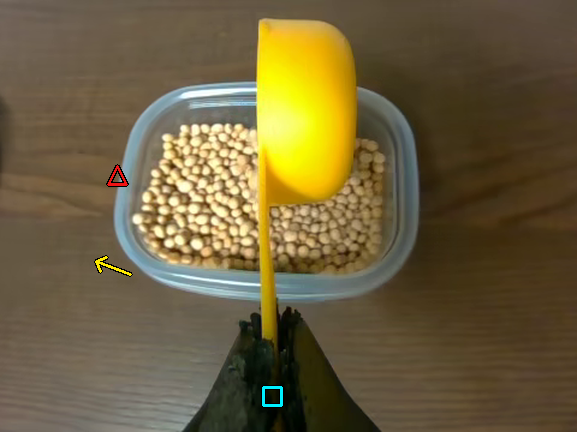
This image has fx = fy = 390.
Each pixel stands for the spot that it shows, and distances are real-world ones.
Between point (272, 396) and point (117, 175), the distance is 269 millimetres.
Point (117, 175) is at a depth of 294 millimetres.
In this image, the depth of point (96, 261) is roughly 274 millimetres.
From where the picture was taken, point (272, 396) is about 67 millimetres away.
